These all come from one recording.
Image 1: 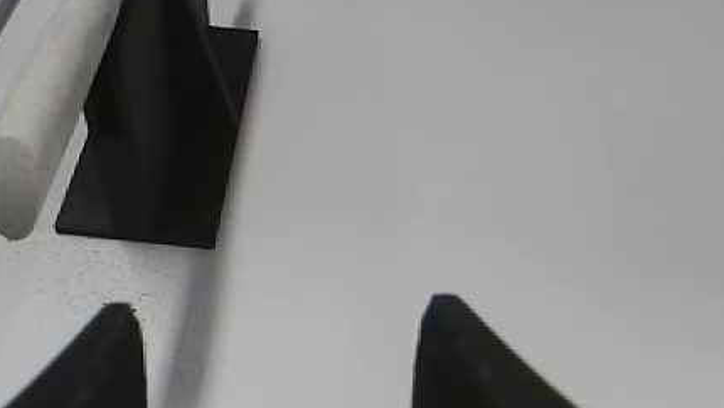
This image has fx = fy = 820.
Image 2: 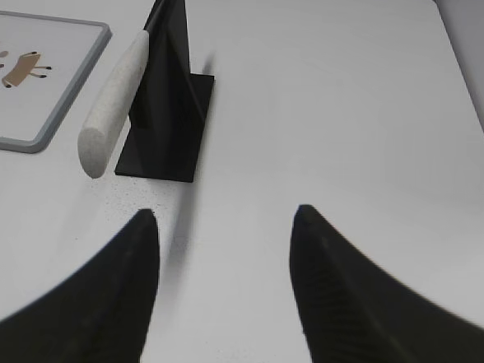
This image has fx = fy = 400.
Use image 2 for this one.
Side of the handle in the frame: left.
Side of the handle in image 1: left.
